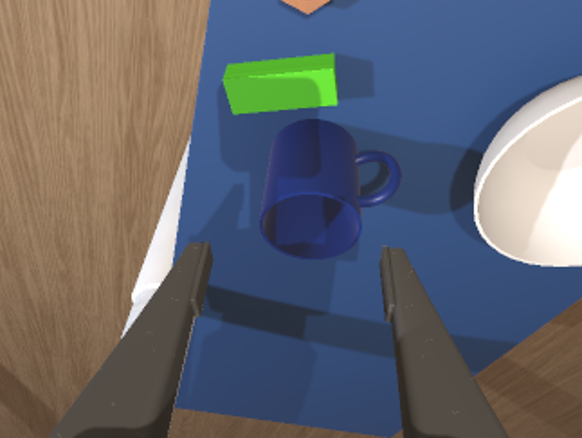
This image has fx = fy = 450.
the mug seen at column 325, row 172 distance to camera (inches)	13.7
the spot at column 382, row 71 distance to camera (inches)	14.0
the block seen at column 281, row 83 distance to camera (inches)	13.5
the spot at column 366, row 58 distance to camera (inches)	13.7
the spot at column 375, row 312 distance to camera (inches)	24.4
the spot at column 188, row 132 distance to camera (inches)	47.9
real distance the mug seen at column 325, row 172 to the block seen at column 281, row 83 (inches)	2.9
